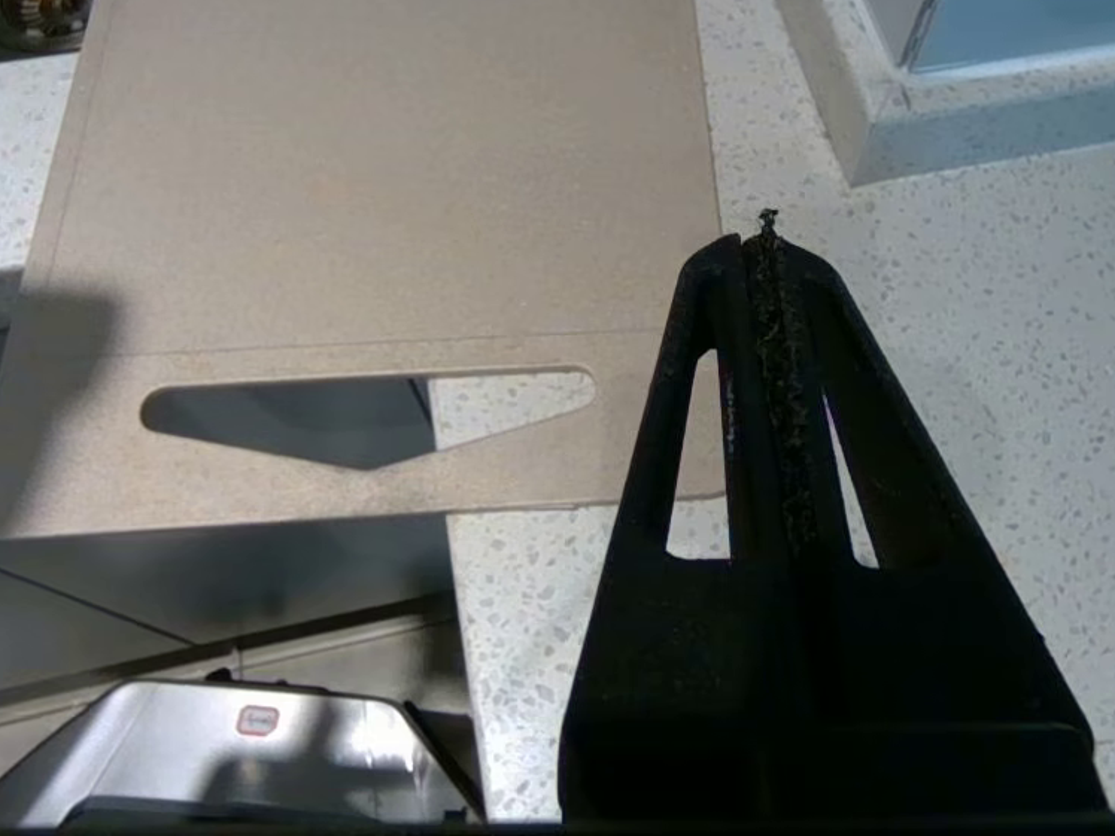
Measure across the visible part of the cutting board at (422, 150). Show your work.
Actual span ~ 25.6 cm
Edge pixels: (55, 153), (709, 149)
Span in the image = sqrt((709 - 55)**2 + (153 - 149)**2) = 654 px
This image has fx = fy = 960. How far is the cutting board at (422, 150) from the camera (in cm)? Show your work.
Distance = focal length * actual span / span in the image = 960 * 25.6 / 654 = 37.6 cm
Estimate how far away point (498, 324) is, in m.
0.34
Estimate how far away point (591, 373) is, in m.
0.34
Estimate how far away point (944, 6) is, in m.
0.32
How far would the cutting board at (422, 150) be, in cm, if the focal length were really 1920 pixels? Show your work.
Distance = focal length * actual span / span in the image = 1920 * 25.6 / 654 = 75.2 cm
